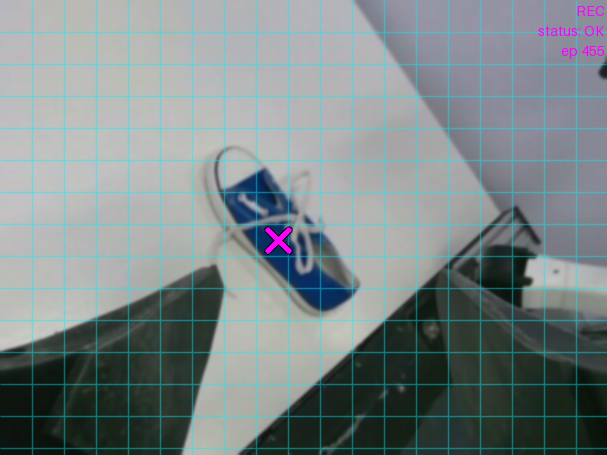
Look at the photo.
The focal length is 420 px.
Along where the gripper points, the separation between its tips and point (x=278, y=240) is 23.1 centimetres.
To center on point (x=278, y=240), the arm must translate left.
